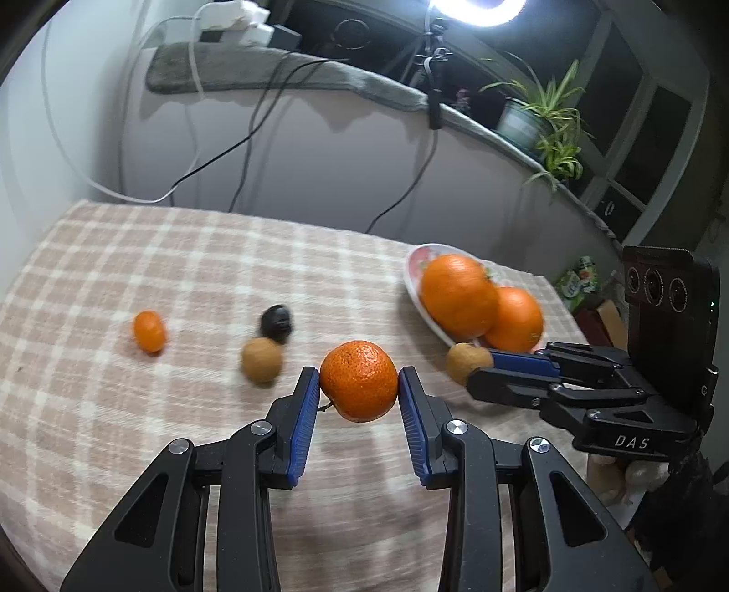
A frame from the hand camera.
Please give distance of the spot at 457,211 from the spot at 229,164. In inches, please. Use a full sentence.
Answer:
In the real scene, the spot at 457,211 and the spot at 229,164 are separated by 17 inches, point to point.
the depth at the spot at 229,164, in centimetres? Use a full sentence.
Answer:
From the viewpoint of this photo, the spot at 229,164 is 38 centimetres away.
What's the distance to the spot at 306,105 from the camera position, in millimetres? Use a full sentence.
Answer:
From the lens, the spot at 306,105 is about 337 millimetres away.
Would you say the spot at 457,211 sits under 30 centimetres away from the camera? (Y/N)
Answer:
N.
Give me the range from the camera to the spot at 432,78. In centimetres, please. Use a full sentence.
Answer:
The spot at 432,78 lies at roughly 33 centimetres from the camera.
